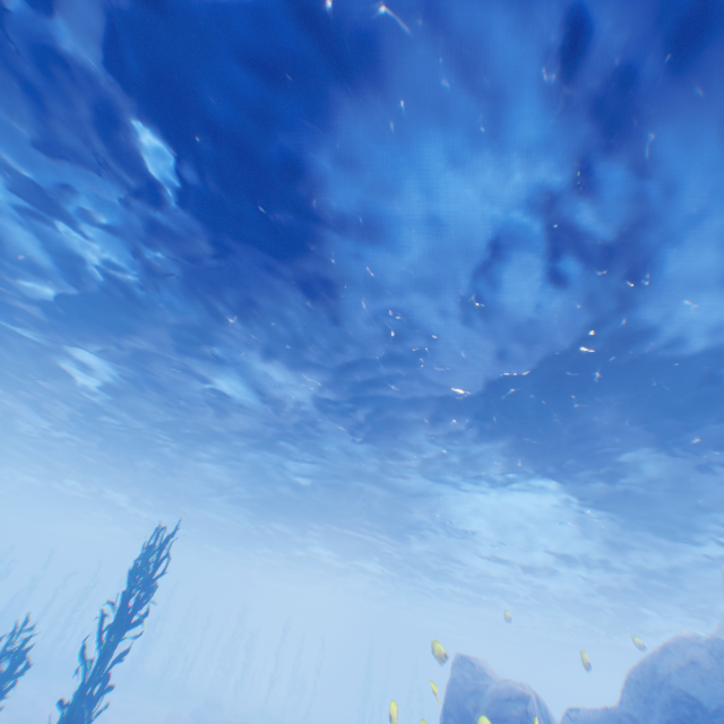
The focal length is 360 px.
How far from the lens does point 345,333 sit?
9914 mm

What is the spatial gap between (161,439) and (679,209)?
21.7 meters

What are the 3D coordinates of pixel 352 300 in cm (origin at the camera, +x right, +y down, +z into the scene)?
(-24, -152, 895)

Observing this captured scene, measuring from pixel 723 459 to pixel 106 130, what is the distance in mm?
17621

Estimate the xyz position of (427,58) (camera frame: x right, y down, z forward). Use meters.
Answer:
(0.93, -4.33, 5.16)

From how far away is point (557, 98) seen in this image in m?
5.21

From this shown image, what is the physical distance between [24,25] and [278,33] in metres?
4.38

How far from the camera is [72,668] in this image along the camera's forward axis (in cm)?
3192

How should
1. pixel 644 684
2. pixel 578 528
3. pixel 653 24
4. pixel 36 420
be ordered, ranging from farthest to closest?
pixel 36 420, pixel 578 528, pixel 644 684, pixel 653 24

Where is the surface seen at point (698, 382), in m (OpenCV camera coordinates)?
(8.05, 0.50, 8.66)

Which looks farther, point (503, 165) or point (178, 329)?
point (178, 329)

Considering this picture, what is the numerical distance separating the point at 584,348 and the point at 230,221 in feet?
28.4

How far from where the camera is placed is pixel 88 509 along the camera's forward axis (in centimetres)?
4172

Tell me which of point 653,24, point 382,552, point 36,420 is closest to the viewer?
point 653,24

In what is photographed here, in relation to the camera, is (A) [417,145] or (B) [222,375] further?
(B) [222,375]

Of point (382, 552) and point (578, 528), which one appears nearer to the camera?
point (578, 528)

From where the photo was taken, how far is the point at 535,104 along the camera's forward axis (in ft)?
17.4

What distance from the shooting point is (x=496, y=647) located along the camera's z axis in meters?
64.4

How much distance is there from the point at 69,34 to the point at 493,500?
62.0 feet

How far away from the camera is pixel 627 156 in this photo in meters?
5.56

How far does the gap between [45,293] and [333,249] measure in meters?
9.94

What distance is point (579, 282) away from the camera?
7.32 meters

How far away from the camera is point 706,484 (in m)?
11.9
